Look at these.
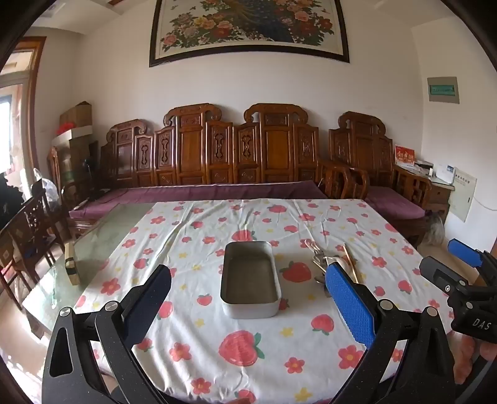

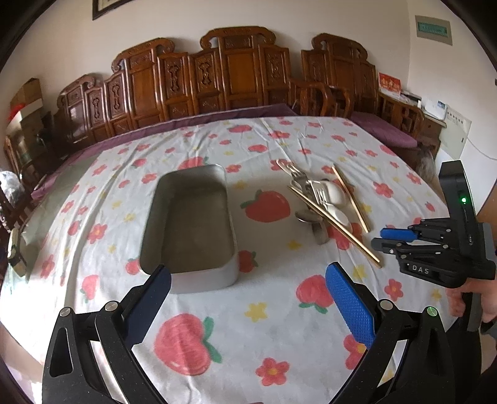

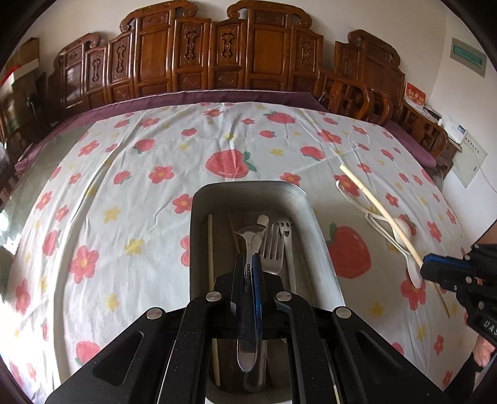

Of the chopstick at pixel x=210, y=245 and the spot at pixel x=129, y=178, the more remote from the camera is the spot at pixel x=129, y=178.
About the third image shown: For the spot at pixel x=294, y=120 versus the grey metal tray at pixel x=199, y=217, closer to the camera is the grey metal tray at pixel x=199, y=217.
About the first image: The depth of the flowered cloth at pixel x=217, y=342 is 0.30 m.
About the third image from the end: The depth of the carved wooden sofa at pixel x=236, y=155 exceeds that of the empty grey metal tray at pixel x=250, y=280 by 1.01 m.
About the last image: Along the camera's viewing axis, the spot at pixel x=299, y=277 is 0.20 m out.
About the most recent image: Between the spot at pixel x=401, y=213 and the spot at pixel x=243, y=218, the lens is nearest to the spot at pixel x=243, y=218.
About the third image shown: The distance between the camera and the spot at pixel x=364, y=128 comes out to 0.51 m.
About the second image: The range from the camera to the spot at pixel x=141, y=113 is 1.09 m.
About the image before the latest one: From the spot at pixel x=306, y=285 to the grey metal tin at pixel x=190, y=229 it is 0.20 m.
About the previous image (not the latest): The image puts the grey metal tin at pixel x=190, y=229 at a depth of 0.30 m.
